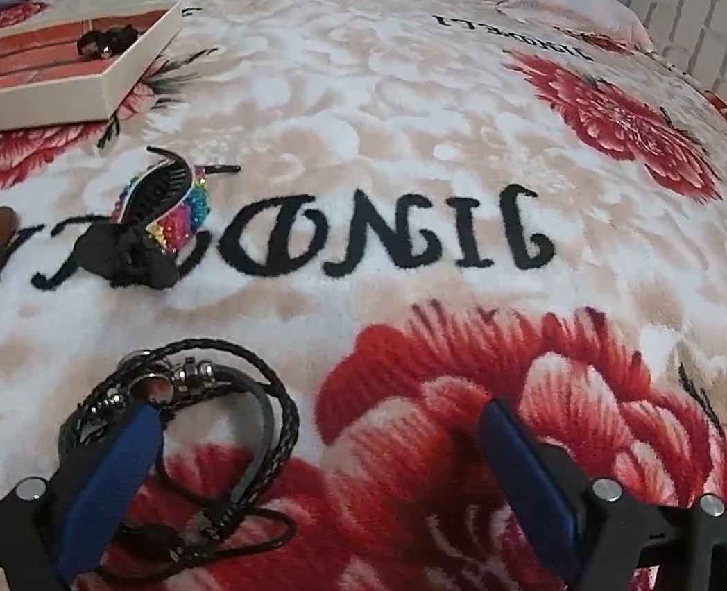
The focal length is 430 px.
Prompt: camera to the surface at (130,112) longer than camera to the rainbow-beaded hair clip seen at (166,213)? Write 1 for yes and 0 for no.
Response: 1

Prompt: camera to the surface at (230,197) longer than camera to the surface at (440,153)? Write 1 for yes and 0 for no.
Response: 0

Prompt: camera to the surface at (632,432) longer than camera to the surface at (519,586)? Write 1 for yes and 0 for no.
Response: 1

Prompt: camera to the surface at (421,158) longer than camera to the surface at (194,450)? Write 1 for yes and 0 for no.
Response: 1

